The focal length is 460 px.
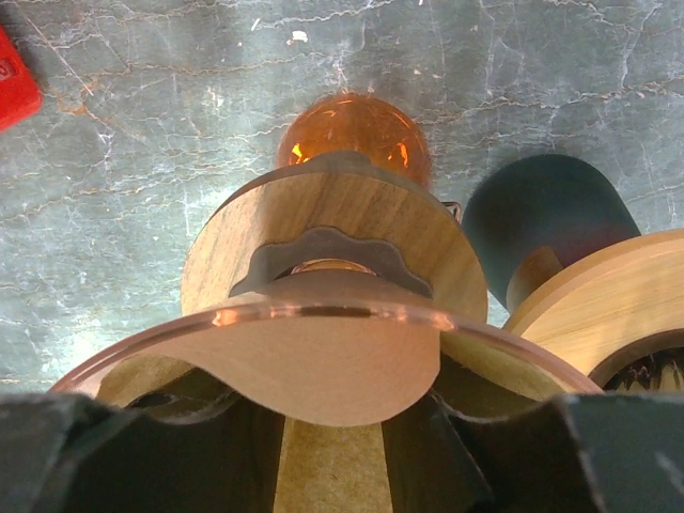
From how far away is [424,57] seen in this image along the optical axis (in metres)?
0.240

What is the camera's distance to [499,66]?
241mm

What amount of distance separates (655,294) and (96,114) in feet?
0.926

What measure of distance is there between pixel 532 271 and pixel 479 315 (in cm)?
6.7

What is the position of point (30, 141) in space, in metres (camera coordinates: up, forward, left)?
(0.069, 0.272, 0.187)

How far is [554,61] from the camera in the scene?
9.39 inches

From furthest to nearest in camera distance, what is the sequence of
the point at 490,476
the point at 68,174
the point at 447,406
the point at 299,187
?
1. the point at 68,174
2. the point at 299,187
3. the point at 447,406
4. the point at 490,476

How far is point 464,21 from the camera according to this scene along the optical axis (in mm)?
232

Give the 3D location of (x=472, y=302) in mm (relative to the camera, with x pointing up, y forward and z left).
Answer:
(-15, 147, -42)

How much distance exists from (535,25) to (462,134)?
63 millimetres

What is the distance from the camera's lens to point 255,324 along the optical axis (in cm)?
7.0

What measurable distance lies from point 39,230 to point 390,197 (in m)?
0.275

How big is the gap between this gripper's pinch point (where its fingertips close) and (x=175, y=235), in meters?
0.185

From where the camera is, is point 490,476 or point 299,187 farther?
point 299,187

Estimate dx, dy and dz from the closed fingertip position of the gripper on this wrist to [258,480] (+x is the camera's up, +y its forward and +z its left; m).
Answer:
(-0.024, -0.065, 0.012)

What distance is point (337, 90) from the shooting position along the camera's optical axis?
25.0 cm

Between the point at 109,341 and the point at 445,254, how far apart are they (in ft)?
0.980

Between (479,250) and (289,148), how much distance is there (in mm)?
121

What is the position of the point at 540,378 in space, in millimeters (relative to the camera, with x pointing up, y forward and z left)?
(-21, 79, -34)

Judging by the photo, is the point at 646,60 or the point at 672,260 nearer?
the point at 672,260

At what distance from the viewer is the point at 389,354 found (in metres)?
0.073

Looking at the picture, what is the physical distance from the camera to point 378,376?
0.073 metres

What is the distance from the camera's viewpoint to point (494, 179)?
0.266m

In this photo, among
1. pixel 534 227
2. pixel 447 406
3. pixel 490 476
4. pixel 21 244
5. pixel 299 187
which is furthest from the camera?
pixel 21 244

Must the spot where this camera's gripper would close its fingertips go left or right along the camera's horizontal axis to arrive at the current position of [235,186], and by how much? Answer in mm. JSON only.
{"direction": "left", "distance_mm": 61}

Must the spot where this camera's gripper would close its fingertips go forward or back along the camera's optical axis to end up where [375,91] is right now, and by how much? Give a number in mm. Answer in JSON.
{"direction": "forward", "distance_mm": 101}
